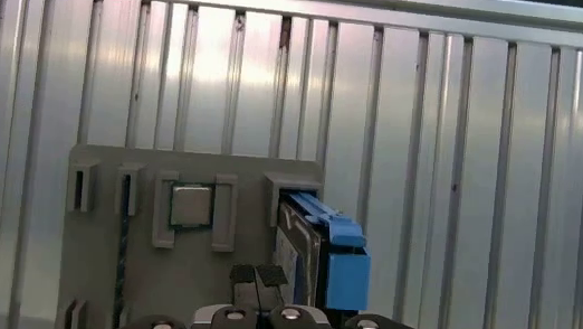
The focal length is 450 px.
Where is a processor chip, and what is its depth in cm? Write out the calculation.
Location: (192, 205)
Edge pixels: (190, 185), (190, 227)
Apparent size = 227 - 185 = 42 px
Actual size ~ 3.4 cm
Distance = focal length * actual size / apparent size = 450 * 3.4 / 42 = 36.4 cm
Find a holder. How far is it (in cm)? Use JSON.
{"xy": [96, 289], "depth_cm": 35.6}
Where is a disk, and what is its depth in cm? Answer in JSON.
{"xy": [324, 248], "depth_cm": 21.6}
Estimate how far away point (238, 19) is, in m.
0.383
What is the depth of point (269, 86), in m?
0.375
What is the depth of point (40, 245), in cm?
36.3
